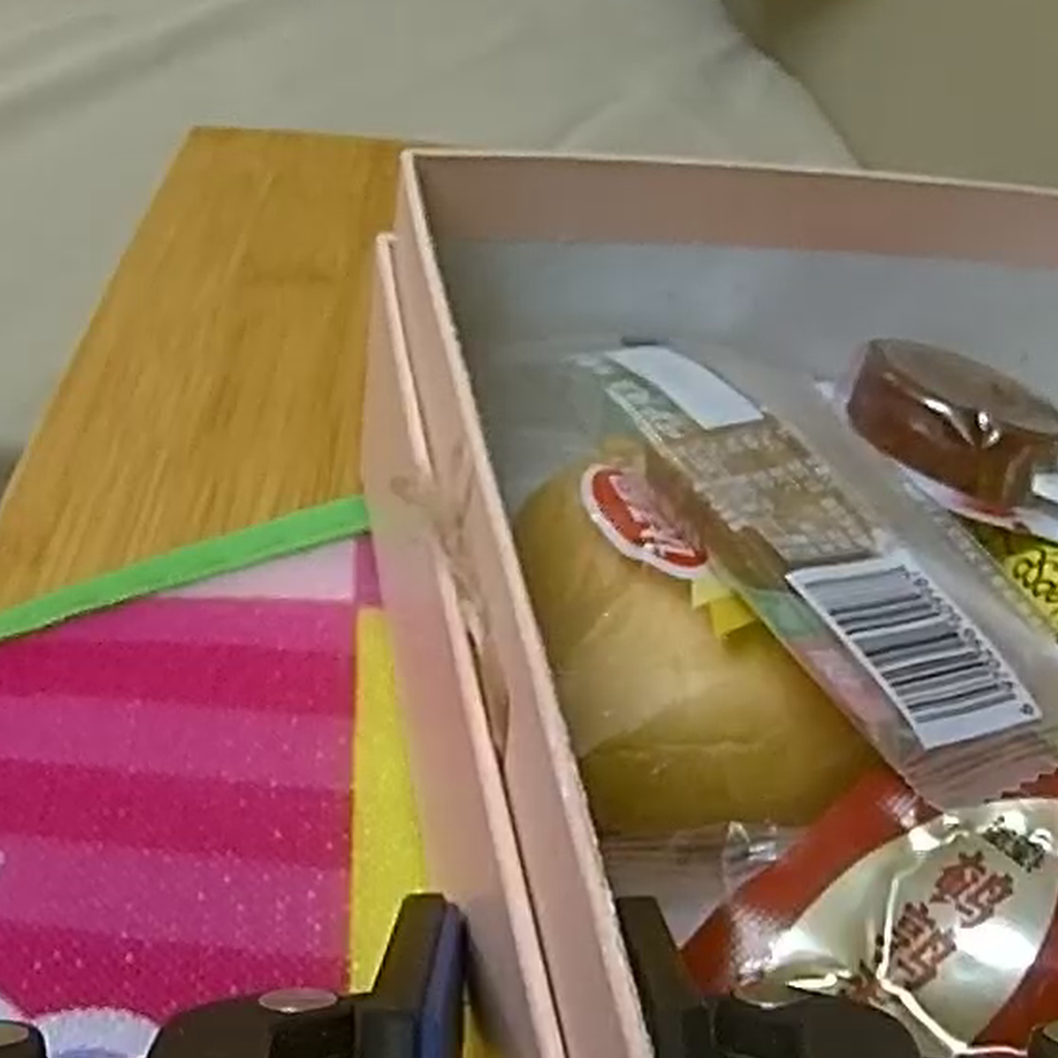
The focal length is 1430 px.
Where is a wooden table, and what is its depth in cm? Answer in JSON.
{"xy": [212, 326], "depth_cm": 31.8}
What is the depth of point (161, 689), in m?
0.212
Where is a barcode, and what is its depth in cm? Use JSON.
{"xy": [915, 651], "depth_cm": 16.7}
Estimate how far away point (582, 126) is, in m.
0.597
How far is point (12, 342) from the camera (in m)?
0.446
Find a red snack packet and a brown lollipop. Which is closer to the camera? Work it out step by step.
Red snack packet: pixel (1013, 936), depth ~ 15.0 cm
Brown lollipop: pixel (956, 422), depth ~ 22.2 cm
Compare the depths: 15.0 < 22.2
Answer: red snack packet
